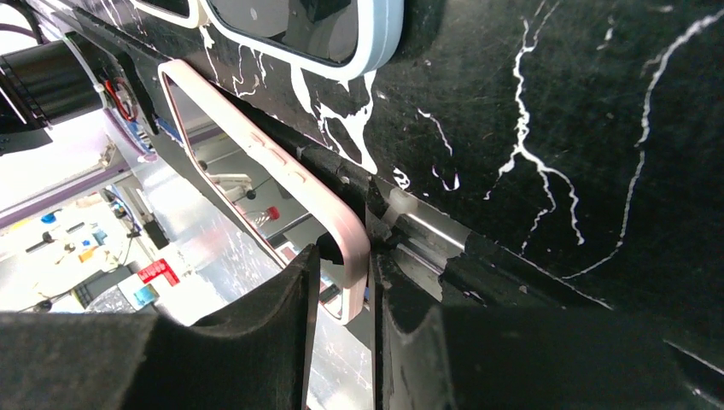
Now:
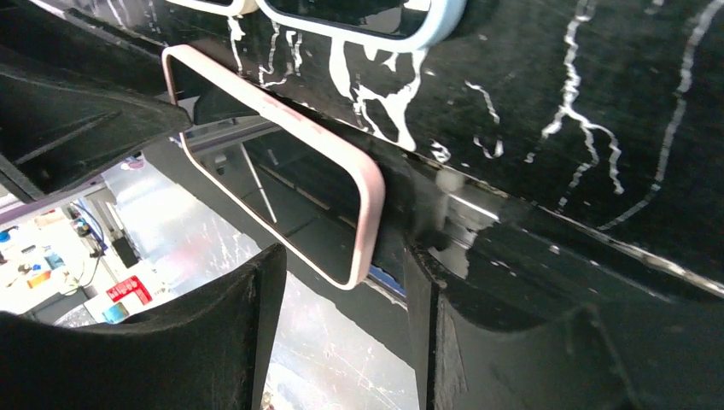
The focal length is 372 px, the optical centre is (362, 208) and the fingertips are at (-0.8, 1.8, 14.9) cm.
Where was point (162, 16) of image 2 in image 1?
[145, 19]
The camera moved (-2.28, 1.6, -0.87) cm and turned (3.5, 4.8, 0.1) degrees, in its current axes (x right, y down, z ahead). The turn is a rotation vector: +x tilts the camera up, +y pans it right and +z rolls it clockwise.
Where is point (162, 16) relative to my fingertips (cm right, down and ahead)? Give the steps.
In image 1: (145, 19)
Lens distortion: small
Without the rotation = (145, 19) rotated by (-3.5, -4.8, -0.1) degrees = (108, 38)
Disparity in x = 108 - 162 = -54 px
Pixels from centre = 108 - 362 = -254 px
Depth = (focal length * move right - pixels from centre * move ahead) / disparity = (372 * (-2.28) - (-254) * (-0.87)) / (-54) = (-848.16 - 220.98) / (-54) = -1069.14 / (-54) = 19.8 cm
Right of the camera ≈ -10.8 cm
Down from the camera ≈ -10.4 cm
Offset = (right, down, depth) - fingertips = (-10.8, -10.4, 19.8) - (-0.8, 1.8, 14.9) = (-10.0, -12.2, 4.9) cm
Between the fingers? no
